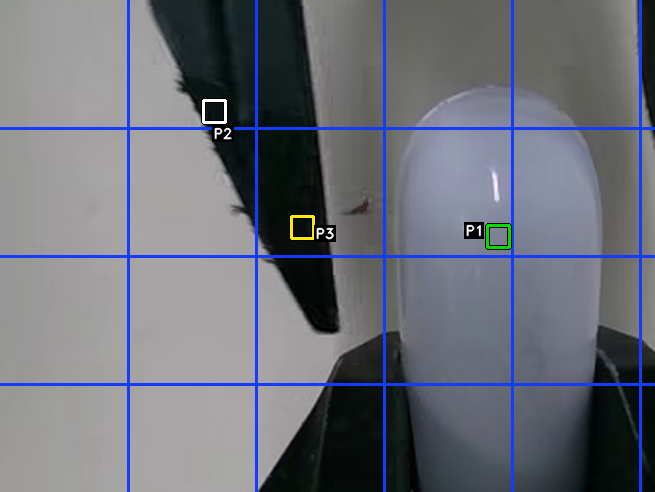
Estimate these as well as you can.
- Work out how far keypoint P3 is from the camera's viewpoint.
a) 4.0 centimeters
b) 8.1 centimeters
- b
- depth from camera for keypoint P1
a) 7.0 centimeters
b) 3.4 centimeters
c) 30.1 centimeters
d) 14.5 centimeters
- a
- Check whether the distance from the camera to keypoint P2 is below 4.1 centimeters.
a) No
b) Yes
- a
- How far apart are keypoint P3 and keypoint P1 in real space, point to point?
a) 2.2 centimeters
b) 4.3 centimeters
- a
